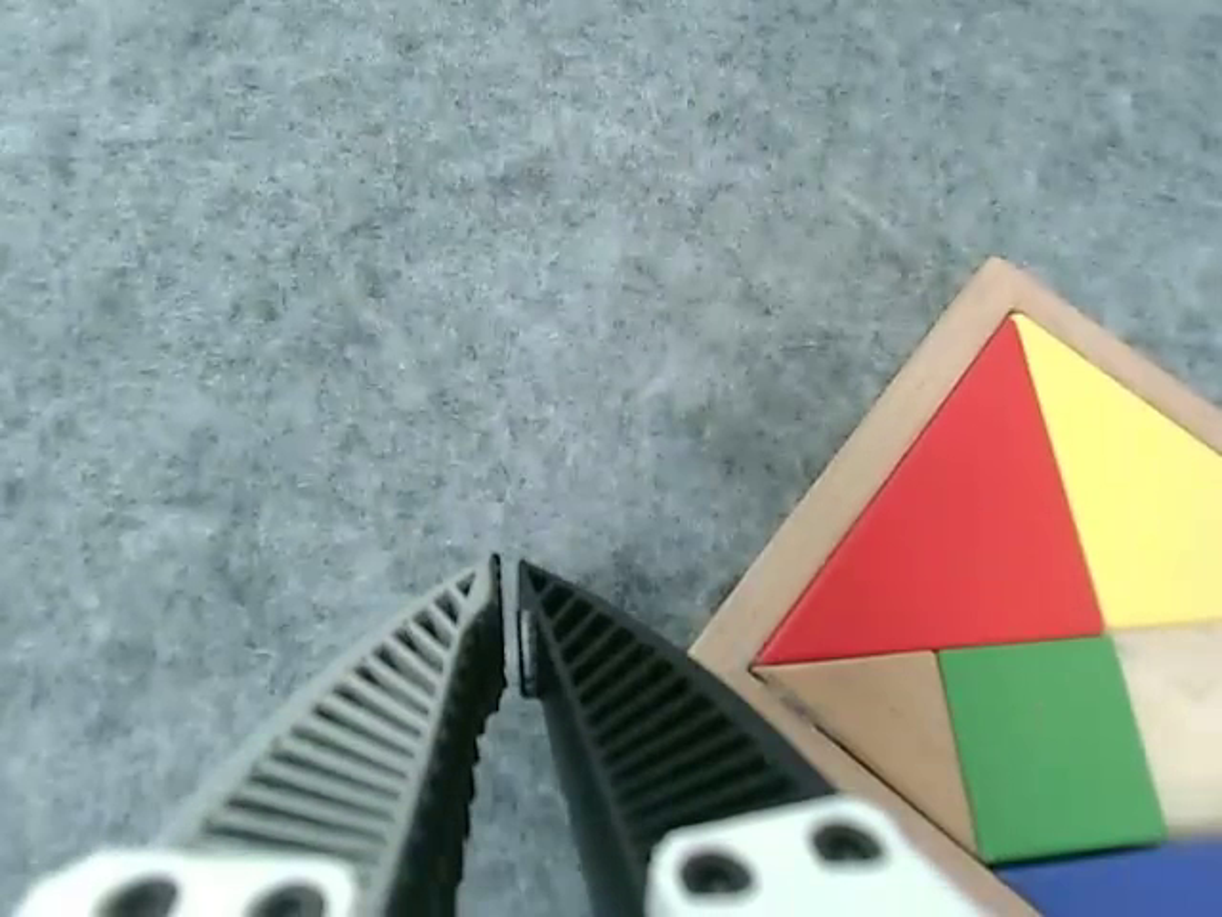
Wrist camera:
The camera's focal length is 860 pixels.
Toward the red triangle located at [961, 554], the green square must move in the image in this vertical direction: up.
Looking at the image, the green square is positioned relative to the yellow triangle located at [1142, 482] in this vertical direction: down.
Answer: to be horizontally centred in the photo, the green square moves left.
